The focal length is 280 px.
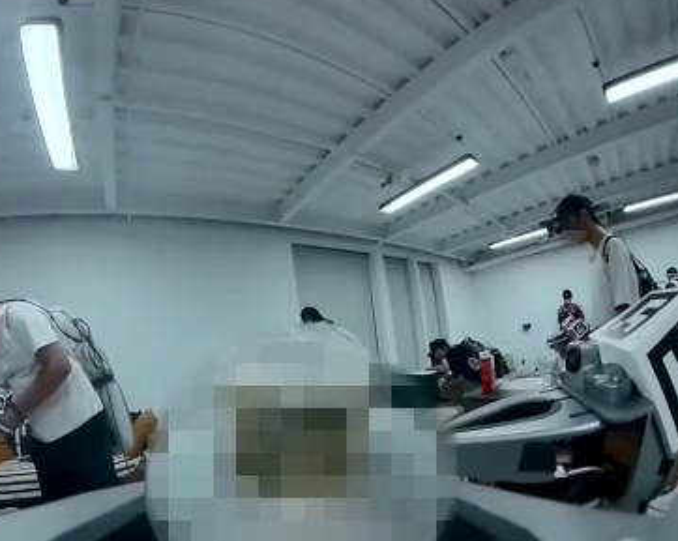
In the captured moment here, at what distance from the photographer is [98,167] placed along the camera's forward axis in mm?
2091

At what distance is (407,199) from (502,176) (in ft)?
4.549

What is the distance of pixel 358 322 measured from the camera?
4.515 metres

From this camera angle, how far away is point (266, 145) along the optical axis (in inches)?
100.68

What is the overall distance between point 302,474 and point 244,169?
3138 mm

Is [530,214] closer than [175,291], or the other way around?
[175,291]

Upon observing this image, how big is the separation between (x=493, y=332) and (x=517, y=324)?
1.958 ft

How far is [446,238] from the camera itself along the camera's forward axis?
5976mm

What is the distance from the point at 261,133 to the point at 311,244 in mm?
2010

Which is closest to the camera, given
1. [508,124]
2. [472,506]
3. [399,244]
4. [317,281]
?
[472,506]

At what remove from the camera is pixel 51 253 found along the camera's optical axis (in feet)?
6.716

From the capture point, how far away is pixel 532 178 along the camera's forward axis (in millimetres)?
3703

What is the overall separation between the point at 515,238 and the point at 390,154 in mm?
3959

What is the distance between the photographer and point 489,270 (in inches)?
260.73

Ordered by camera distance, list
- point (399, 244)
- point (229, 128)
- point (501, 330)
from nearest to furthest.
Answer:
point (229, 128) → point (399, 244) → point (501, 330)

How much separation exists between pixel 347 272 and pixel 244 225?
185.4 centimetres

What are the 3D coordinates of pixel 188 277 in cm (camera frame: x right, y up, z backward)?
(-167.9, -2.9, -291.4)

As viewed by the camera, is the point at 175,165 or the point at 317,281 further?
the point at 317,281

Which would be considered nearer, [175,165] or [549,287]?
[175,165]

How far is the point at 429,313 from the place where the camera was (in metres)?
5.785

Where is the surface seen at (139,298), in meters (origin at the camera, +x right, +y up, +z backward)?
(-2.068, -0.208, -2.511)

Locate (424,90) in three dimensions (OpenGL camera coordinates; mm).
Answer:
(633, 1325, -1986)

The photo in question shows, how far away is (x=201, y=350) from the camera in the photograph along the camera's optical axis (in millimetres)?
2743
